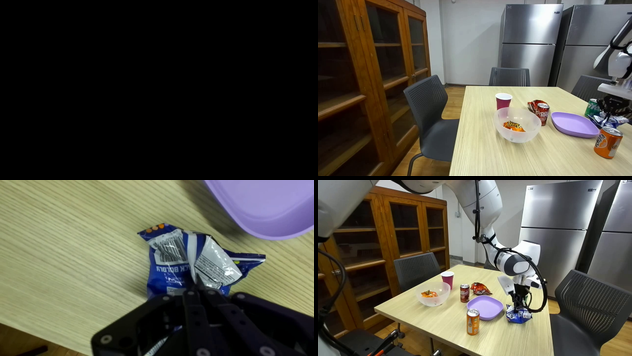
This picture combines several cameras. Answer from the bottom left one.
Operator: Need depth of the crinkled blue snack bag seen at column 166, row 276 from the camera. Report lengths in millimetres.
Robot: 158
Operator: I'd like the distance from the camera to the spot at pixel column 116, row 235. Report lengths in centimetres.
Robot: 19.2
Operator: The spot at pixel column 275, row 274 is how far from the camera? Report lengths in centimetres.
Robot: 22.2
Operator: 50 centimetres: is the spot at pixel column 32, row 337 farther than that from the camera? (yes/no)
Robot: Yes.
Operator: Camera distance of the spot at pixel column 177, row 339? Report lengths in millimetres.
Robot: 86
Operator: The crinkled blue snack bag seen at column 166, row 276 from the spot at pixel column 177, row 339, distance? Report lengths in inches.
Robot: 3.0
